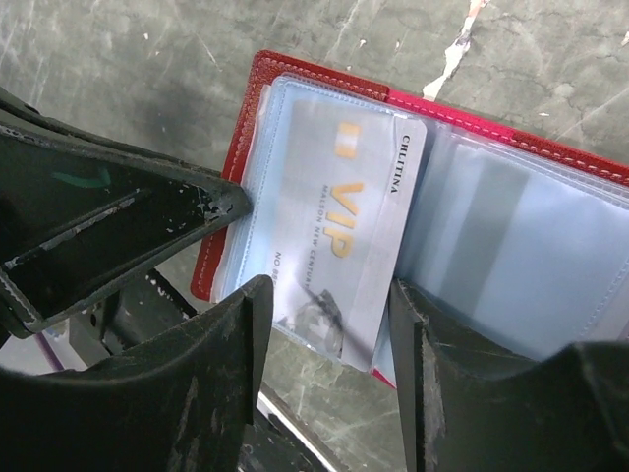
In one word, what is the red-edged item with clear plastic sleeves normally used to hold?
Cards
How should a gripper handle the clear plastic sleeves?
Grip them gently and avoid pulling hard, so the thin plastic doesn't tear or crease.
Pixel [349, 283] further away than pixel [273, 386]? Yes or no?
no
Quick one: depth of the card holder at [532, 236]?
approximately 0.114 metres
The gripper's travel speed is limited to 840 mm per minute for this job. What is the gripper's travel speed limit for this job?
The travel speed limit is 840 mm per minute.
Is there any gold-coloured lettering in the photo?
Yes, there is gold-coloured lettering.
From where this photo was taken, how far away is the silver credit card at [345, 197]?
approximately 0.146 metres
